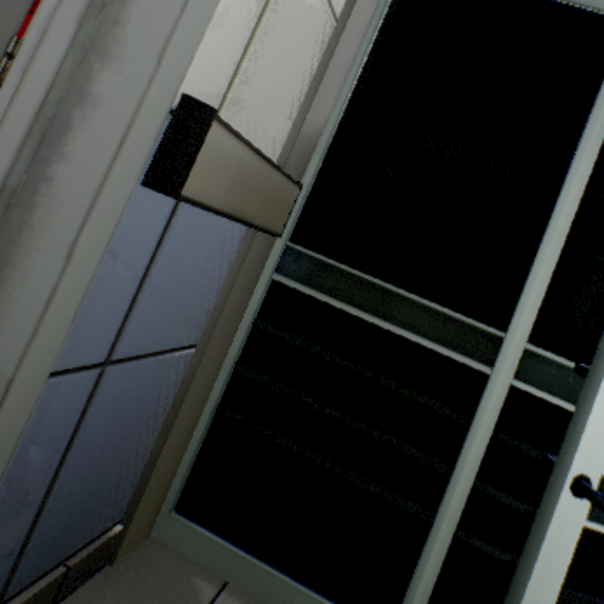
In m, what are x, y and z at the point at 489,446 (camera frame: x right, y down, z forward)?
(0.54, 0.39, 1.64)

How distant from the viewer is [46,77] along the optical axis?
2.74ft

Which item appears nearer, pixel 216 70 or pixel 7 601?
pixel 216 70

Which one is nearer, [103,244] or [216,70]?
[103,244]

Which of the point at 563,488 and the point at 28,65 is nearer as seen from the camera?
the point at 28,65

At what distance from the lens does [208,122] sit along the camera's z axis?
100cm

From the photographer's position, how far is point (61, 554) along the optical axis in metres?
1.41

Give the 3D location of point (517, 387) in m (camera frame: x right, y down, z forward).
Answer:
(0.62, 0.23, 1.62)

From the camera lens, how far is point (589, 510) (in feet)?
4.00

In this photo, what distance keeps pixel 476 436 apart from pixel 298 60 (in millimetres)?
1143

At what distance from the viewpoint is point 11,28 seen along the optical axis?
34.0 inches

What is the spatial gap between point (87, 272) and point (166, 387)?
0.67 m

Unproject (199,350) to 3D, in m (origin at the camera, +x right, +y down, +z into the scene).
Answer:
(-0.28, 0.11, 1.60)

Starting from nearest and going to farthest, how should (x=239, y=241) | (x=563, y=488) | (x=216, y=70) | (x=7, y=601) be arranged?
1. (x=216, y=70)
2. (x=563, y=488)
3. (x=7, y=601)
4. (x=239, y=241)

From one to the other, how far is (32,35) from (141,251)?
0.43 m

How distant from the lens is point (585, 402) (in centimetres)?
120

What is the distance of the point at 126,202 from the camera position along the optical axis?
36.3 inches

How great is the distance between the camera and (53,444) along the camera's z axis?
1147 millimetres

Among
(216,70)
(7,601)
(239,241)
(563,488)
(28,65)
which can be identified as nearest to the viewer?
(28,65)

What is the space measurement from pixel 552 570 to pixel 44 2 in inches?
56.5

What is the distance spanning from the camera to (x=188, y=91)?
0.99 meters

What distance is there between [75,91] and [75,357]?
0.48 metres

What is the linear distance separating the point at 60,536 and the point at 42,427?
40cm
